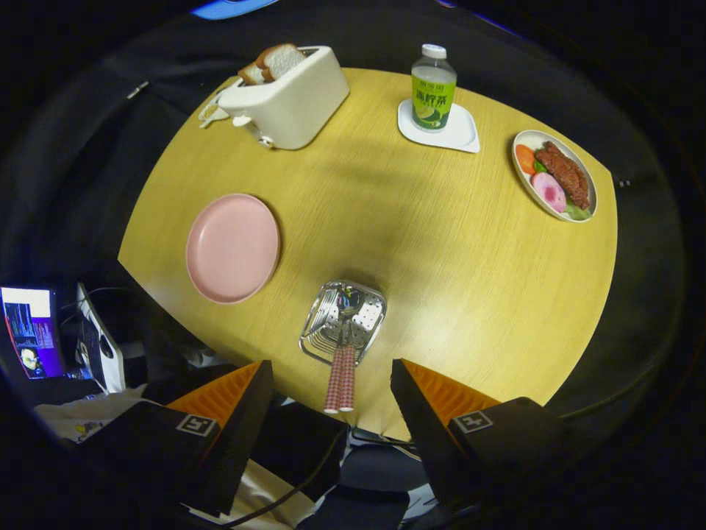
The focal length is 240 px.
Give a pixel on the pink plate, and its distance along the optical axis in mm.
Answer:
[232,247], 382 mm

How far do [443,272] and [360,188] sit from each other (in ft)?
0.621

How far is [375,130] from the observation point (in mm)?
365

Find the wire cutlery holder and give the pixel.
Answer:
(343, 321)

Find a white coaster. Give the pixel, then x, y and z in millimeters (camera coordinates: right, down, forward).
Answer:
[462,132], at (197, -266, 328)

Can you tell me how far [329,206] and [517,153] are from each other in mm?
346

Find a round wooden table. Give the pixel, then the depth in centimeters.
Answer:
(446,243), 32.4 centimeters

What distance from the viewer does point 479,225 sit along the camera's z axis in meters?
0.316

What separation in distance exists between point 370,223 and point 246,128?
27.3 cm

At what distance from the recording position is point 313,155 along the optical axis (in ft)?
1.240

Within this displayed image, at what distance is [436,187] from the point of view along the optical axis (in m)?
0.337

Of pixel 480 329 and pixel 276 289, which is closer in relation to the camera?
pixel 480 329

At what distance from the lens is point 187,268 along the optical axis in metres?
0.372

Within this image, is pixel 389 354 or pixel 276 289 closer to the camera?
pixel 389 354

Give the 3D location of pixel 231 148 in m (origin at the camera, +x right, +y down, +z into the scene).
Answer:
(-0.256, -0.295, 0.416)

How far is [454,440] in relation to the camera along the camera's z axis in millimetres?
60

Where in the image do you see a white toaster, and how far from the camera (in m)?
(291, 96), 0.249 m

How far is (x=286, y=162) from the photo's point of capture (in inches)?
15.20

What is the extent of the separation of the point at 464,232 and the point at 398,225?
9.8 centimetres

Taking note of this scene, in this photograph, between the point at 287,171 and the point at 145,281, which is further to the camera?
the point at 145,281

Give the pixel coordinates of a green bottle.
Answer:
(433,88)

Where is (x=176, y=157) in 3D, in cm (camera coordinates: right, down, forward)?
(-46.2, -34.3, 45.5)

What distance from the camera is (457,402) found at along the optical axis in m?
0.088
